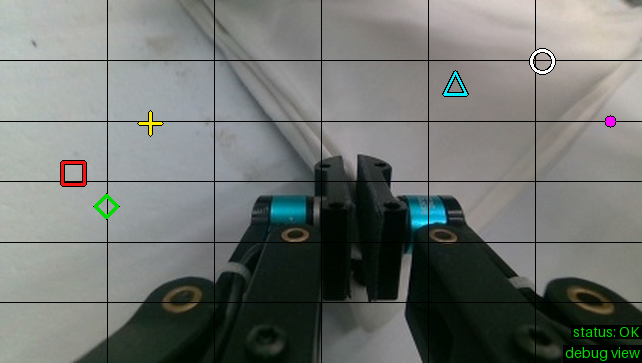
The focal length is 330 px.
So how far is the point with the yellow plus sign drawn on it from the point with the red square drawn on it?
2.9 centimeters.
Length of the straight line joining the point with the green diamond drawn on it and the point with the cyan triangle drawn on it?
16.9 centimeters.
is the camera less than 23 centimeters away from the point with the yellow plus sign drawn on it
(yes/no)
Yes.
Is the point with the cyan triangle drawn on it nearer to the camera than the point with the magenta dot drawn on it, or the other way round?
The point with the cyan triangle drawn on it.
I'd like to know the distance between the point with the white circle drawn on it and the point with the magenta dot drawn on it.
5.8 centimeters.
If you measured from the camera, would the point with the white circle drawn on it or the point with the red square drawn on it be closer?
The point with the red square drawn on it.
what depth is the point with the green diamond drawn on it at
9.9 centimeters.
